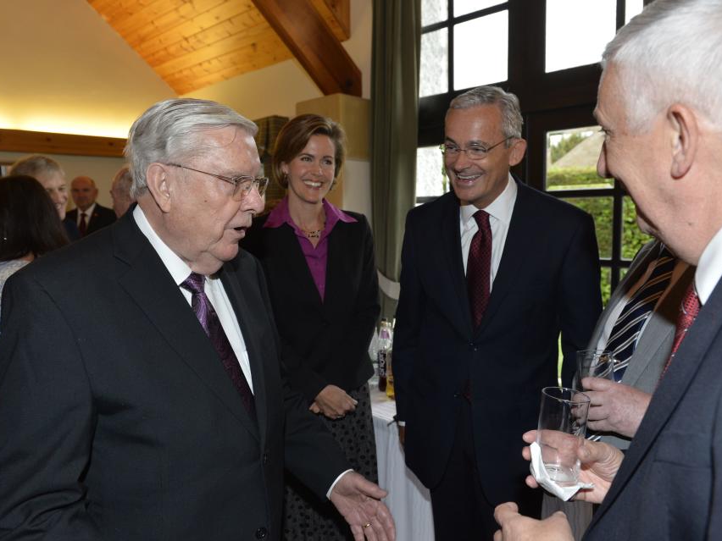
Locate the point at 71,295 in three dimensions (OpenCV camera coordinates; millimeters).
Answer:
(-561, 48, 1099)

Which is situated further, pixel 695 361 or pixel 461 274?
pixel 461 274

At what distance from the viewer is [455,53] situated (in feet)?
14.0

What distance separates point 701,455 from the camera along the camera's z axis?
24.0 inches

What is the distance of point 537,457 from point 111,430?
0.84 m

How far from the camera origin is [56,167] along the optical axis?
345 centimetres

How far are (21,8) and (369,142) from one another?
17.9 ft

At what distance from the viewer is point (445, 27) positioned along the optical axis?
433 centimetres

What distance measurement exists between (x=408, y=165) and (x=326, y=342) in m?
2.29

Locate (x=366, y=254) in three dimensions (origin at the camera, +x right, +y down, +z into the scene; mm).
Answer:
(26, -75, 2584)

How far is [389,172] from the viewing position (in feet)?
14.2

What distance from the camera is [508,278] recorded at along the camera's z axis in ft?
6.17

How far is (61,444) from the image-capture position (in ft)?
3.38

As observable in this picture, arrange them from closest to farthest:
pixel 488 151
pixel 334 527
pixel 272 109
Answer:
pixel 488 151, pixel 334 527, pixel 272 109

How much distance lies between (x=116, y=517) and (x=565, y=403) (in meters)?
0.91

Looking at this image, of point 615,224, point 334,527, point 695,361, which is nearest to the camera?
point 695,361

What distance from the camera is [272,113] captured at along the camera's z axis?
6.27m

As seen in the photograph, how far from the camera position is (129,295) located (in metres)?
1.17

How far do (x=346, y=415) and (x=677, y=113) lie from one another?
1898 mm

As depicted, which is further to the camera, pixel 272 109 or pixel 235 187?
pixel 272 109

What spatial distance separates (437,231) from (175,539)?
1.35 meters

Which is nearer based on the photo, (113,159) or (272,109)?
(272,109)

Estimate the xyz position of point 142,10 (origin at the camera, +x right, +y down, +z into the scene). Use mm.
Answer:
(-2747, -3278, 7115)
